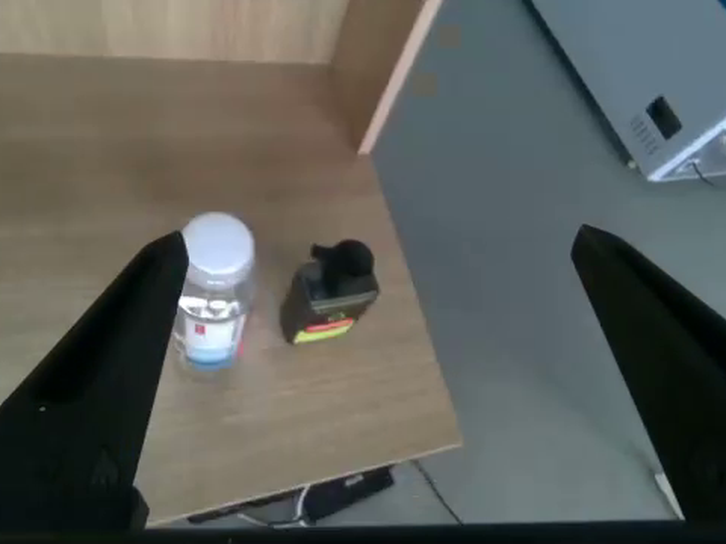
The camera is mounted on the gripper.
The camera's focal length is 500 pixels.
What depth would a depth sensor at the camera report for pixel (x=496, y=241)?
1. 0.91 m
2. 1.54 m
2
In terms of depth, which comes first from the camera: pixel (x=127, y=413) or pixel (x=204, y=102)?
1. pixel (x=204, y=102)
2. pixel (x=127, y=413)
2
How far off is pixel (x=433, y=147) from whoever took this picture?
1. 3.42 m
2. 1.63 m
2
